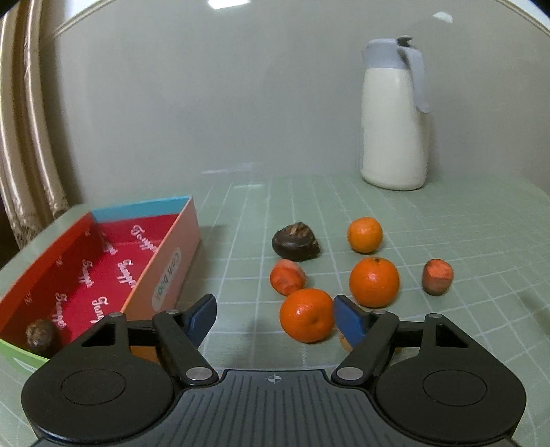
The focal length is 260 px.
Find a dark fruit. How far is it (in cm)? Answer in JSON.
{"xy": [295, 242], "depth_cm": 25.1}
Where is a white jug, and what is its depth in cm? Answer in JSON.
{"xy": [394, 107], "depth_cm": 32.7}
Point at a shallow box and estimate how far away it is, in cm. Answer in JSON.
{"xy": [124, 258], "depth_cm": 28.5}
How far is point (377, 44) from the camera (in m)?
0.297
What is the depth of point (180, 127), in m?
0.489
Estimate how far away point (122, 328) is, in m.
0.078
